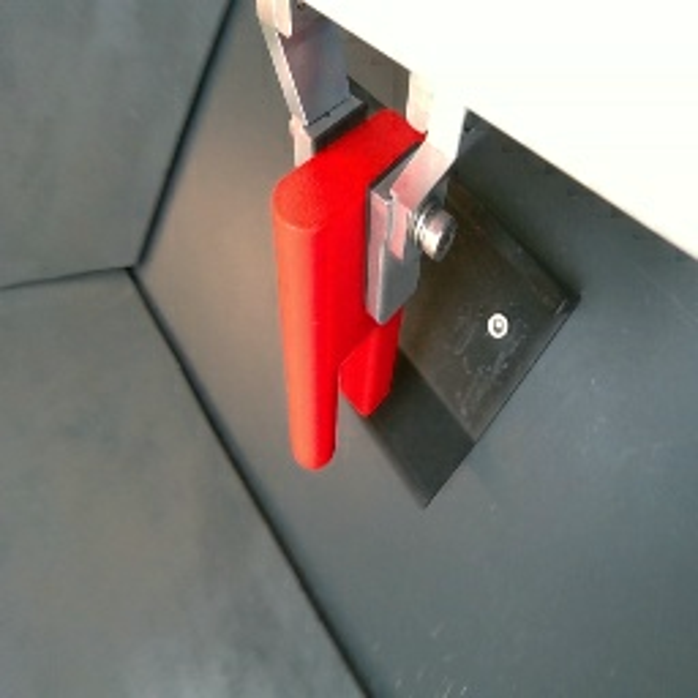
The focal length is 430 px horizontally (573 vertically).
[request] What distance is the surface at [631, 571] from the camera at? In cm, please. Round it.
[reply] 20 cm.
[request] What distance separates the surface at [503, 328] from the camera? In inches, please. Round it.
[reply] 9 in.
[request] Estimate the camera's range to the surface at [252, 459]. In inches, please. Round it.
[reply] 13 in.
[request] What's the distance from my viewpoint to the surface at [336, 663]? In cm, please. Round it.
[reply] 28 cm.
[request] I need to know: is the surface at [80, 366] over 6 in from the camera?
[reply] Yes.
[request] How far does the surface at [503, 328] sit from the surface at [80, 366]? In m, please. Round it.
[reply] 0.34 m.
